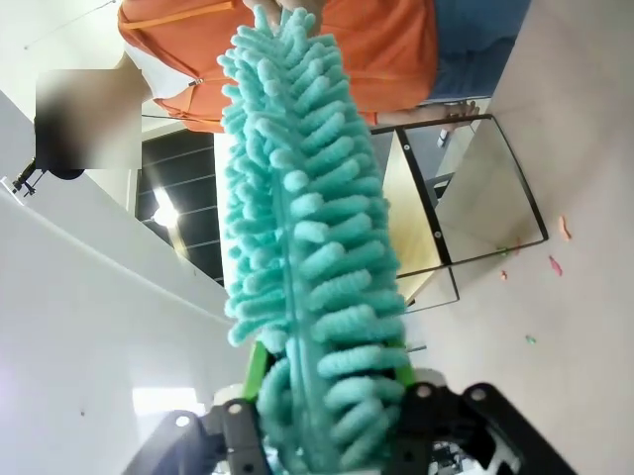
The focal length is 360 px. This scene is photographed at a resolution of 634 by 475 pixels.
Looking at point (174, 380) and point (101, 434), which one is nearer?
point (101, 434)

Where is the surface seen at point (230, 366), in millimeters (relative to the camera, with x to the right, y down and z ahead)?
(-1128, 1578, 4334)

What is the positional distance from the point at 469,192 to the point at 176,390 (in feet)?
9.855

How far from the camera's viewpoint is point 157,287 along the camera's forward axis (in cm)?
289.5

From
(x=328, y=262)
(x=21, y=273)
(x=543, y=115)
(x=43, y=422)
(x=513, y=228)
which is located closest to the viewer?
(x=328, y=262)

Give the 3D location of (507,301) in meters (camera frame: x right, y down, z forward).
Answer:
(0.325, 0.096, 0.543)

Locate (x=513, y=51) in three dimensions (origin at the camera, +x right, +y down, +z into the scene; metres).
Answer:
(0.255, -0.251, 0.364)

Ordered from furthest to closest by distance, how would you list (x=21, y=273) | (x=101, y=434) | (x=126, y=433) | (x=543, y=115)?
(x=126, y=433) → (x=101, y=434) → (x=21, y=273) → (x=543, y=115)

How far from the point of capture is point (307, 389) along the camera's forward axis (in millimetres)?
103

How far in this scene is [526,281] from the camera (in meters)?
0.472

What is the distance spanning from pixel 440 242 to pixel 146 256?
2.893m

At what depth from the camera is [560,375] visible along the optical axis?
39.5 centimetres

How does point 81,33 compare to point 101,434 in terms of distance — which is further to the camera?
point 81,33

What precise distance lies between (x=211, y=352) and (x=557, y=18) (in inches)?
163.26

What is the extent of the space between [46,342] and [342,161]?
204.7 centimetres

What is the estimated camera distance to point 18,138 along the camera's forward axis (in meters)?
1.376

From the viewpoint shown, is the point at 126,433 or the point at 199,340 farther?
the point at 199,340

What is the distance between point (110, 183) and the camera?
4965 mm

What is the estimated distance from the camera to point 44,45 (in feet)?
8.434

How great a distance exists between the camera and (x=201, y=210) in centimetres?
624.9

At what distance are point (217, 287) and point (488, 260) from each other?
424.6cm

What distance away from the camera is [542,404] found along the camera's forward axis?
17.47 inches

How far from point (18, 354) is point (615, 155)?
209.7 centimetres
